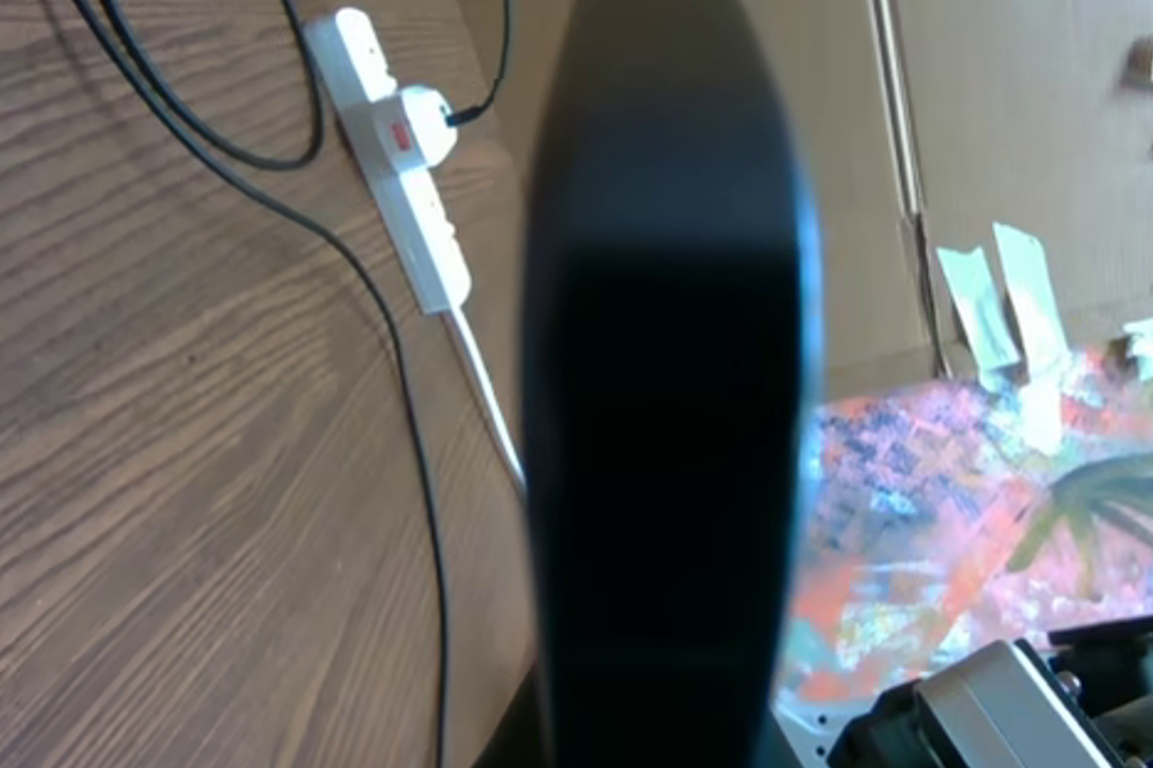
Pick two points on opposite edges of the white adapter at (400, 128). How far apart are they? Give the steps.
Actual span ≈ 20.5 cm
Opposite edges: (349, 8), (469, 290)
Span in pixels = sqrt((469 - 349)^2 + (290 - 8)^2) = 306 px
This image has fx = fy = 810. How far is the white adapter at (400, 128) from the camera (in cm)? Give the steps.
Distance from the camera = focal length * actual span / span in pixels = 810 * 20.5 / 306 = 54.3 cm
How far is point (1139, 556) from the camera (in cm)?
115.5
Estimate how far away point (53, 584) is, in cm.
25.1
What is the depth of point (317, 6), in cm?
52.5
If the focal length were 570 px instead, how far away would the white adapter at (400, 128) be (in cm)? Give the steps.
Distance from the camera = focal length * actual span / span in pixels = 570 * 20.5 / 306 = 38.2 cm
